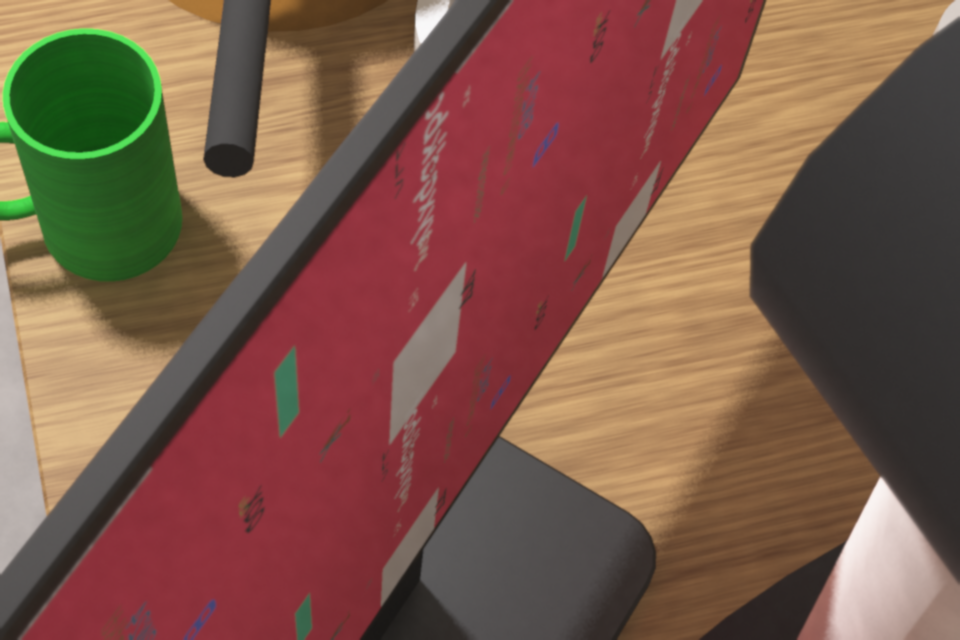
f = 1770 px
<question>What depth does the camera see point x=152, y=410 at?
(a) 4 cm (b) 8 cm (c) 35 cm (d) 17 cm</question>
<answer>c</answer>
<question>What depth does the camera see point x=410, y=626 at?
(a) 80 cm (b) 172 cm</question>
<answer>a</answer>
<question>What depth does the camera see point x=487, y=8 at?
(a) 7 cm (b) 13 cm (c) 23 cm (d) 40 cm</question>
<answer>d</answer>
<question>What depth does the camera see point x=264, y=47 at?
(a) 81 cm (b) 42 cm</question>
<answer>a</answer>
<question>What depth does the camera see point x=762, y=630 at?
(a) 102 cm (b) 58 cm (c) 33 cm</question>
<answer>b</answer>
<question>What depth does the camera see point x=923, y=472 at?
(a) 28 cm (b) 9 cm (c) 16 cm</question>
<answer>a</answer>
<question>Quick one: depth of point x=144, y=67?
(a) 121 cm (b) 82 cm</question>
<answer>b</answer>
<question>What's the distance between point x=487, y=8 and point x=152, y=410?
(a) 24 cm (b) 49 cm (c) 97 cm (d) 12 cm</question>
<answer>d</answer>
